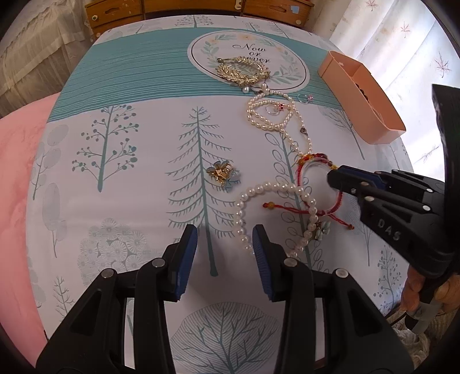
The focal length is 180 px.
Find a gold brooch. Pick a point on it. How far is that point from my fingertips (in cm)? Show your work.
Where the fingertips would meet: at (225, 226), depth ≈ 13.1 cm
Gold brooch: at (222, 170), depth ≈ 14.3 cm
Forward = object depth − fingertip depth = 14.3 − 13.1 = 1.2 cm
Right of the fingertips ≈ -0.2 cm
Down from the fingertips ≈ -4.3 cm
Straight-line distance = √(forward² + right² + down²) = √(1.2² + (-0.2)² + (-4.3)²) = 4.5 cm
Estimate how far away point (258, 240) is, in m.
0.101
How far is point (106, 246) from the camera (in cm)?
12.2
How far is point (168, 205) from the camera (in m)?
0.142
